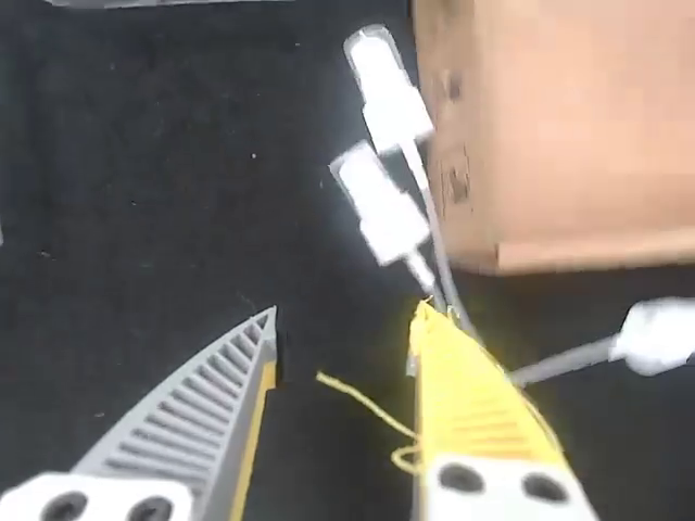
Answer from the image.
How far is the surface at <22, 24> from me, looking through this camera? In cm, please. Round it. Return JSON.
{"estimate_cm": 18}
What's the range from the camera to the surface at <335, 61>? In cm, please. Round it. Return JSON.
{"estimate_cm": 20}
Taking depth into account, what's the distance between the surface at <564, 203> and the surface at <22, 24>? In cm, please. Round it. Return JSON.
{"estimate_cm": 22}
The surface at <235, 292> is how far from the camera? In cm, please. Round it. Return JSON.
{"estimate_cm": 19}
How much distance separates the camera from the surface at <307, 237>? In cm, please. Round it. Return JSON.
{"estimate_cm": 20}
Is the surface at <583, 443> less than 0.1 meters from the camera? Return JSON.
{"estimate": false}
